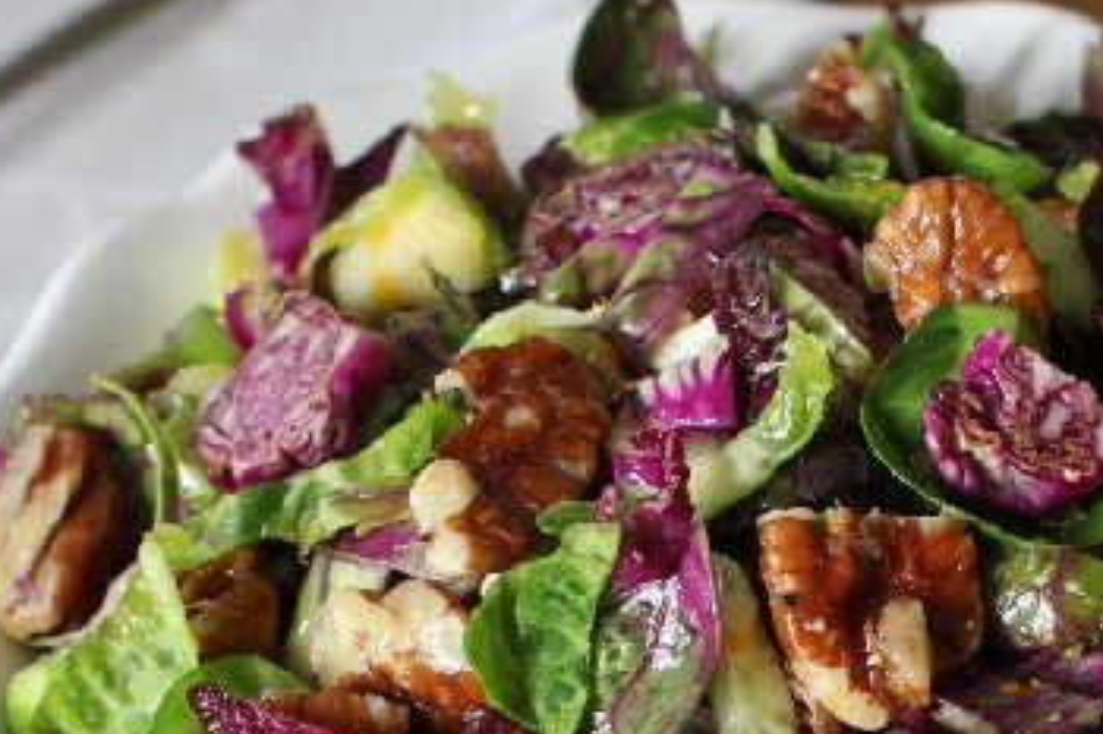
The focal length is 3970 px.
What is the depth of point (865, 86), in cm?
40.9
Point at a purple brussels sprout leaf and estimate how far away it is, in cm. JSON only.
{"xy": [653, 622], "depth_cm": 35.1}
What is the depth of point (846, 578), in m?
0.353
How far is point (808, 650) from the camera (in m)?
0.349
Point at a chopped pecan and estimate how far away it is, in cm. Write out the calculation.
Pixel: (508, 455)
Edge pixels: (442, 578), (565, 348)
Apparent span = sqrt((565 - 442)^2 + (578 - 348)^2) = 261 px
True span ≈ 2.4 cm
Distance = focal length * true span / apparent span = 3970 * 2.4 / 261 = 36.5 cm
